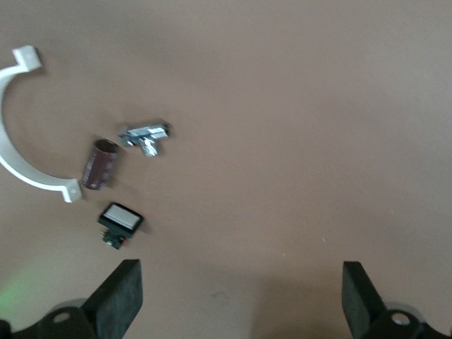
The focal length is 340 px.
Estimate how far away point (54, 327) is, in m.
0.101
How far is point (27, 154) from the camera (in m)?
0.455
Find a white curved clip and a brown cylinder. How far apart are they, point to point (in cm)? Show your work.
White curved clip: pixel (1, 143), depth ≈ 43.9 cm
Brown cylinder: pixel (102, 164), depth ≈ 42.4 cm
Gap across the image ≈ 14.2 cm
Depth gap = 43.9 - 42.4 = 1.5 cm
Distance = √(gap across the image² + depth gap²) = √(14.2² + 1.5²) = 14.3 cm
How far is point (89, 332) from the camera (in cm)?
10.1
